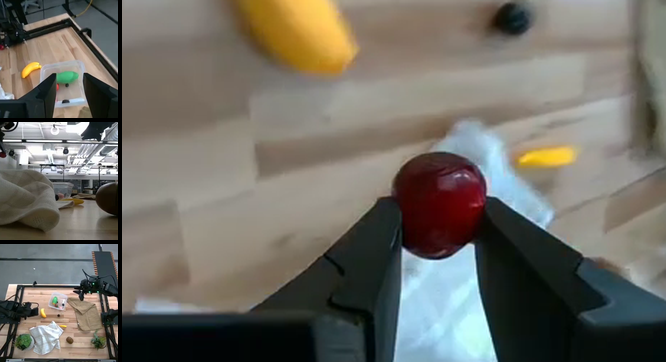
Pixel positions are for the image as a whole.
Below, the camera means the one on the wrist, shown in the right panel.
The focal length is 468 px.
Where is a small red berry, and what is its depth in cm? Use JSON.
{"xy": [440, 197], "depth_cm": 9.6}
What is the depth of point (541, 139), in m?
0.368
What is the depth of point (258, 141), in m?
0.238
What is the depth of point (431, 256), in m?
0.102
